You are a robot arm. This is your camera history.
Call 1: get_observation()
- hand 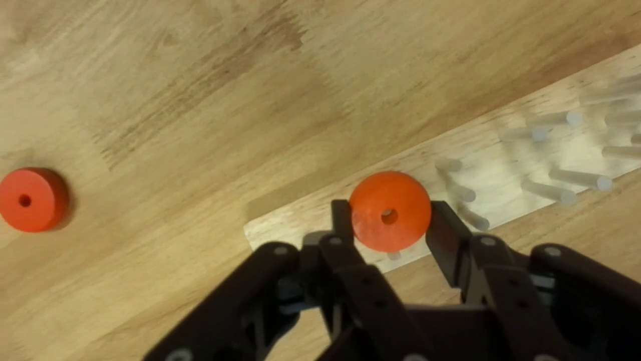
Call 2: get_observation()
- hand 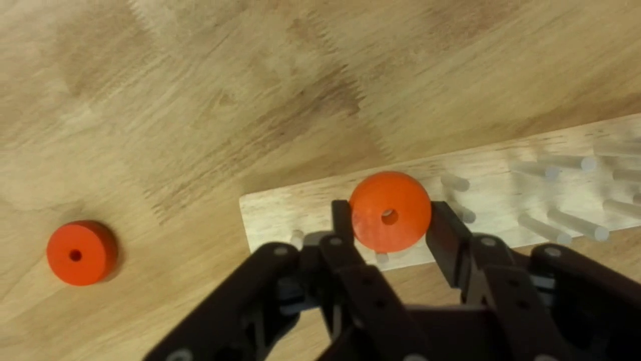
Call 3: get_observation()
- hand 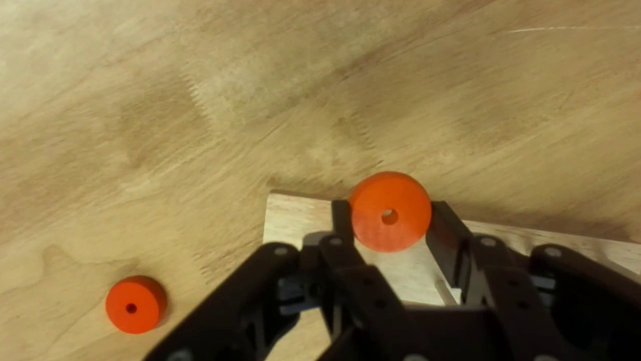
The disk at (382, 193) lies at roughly 0.160 m from the camera.
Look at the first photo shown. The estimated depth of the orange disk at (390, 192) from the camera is 0.158 m.
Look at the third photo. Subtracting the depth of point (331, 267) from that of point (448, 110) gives 0.102 m.
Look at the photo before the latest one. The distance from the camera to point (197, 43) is 0.198 m.
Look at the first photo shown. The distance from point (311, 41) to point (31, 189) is 0.176 m.
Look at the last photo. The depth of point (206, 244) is 0.234 m.
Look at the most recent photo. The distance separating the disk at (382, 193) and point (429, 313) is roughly 0.072 m.
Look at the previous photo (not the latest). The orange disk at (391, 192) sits 0.158 m from the camera.
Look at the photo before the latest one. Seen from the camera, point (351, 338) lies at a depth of 0.086 m.
